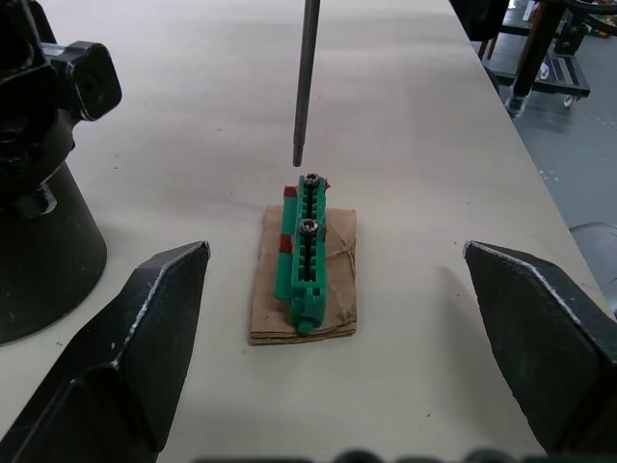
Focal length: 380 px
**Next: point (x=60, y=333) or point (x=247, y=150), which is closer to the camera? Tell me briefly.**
It looks like point (x=60, y=333) is nearer.

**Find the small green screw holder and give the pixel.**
(x=306, y=253)

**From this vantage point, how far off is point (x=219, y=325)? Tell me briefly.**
Its depth is about 10.1 cm.

